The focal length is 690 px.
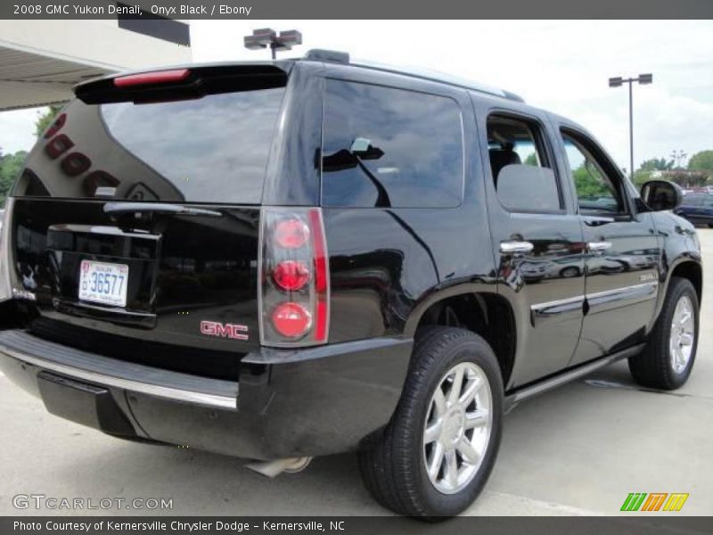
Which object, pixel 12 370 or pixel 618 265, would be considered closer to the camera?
pixel 12 370

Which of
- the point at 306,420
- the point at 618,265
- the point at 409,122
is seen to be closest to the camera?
the point at 306,420

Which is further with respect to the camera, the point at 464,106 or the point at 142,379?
the point at 464,106

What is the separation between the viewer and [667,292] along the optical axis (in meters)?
4.98

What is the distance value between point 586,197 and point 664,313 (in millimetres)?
1285

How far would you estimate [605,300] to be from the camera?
4.07m

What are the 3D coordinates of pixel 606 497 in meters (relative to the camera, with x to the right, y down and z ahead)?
(1.18, 1.08, 3.26)

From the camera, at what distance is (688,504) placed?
10.6 ft

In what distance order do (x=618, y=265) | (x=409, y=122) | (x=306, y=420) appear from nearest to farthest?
1. (x=306, y=420)
2. (x=409, y=122)
3. (x=618, y=265)

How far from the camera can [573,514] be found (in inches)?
121

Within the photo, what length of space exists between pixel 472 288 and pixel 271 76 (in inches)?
48.1

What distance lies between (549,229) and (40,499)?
2762mm

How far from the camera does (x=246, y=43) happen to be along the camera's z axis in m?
16.8

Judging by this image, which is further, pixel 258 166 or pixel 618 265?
pixel 618 265

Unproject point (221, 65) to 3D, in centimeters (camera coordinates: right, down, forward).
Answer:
(-52, -77, 264)

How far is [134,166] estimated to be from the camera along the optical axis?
9.13 feet

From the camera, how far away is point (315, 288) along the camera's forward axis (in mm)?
2385

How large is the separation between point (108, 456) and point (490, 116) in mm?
2650

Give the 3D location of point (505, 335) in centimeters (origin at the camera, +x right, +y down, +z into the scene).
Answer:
(72, 33, 336)

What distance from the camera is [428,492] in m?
2.81

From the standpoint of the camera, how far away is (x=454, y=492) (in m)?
2.99

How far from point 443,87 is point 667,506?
2.19 meters

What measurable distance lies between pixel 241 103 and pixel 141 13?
19870mm
